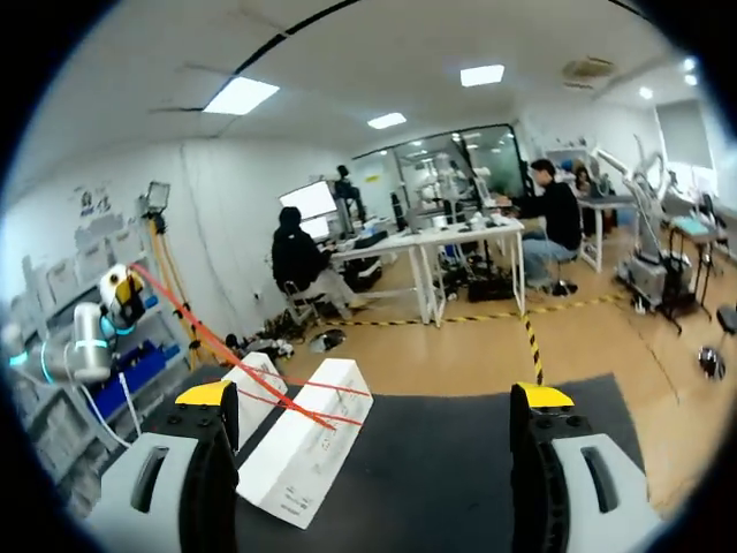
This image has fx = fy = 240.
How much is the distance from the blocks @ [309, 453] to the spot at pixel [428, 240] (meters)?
The blocks @ [309, 453] and the spot at pixel [428, 240] are 1.62 m apart.
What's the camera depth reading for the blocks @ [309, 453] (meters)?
The blocks @ [309, 453] appears at a camera distance of 0.25 m.
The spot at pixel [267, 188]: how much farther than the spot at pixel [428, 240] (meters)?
The additional distance from the camera to the spot at pixel [267, 188], beyond the spot at pixel [428, 240], is 1.48 m.
